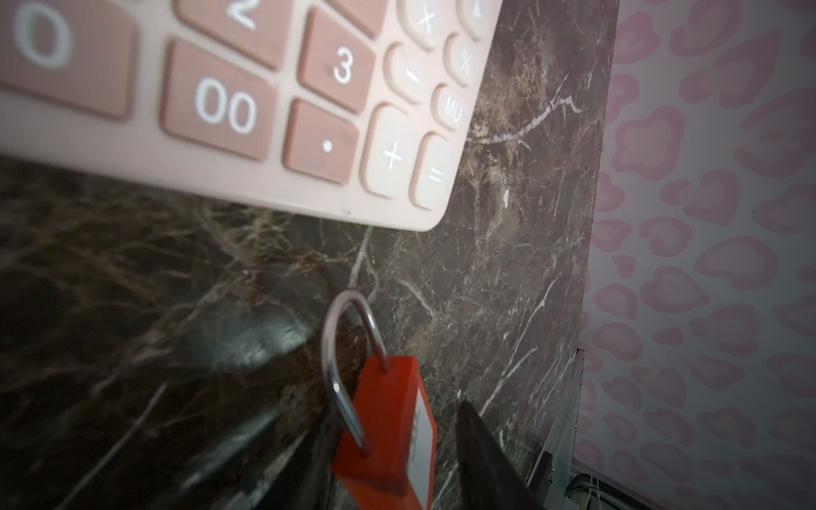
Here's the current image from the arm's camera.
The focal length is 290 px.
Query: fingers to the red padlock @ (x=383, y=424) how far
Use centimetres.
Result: 0.8
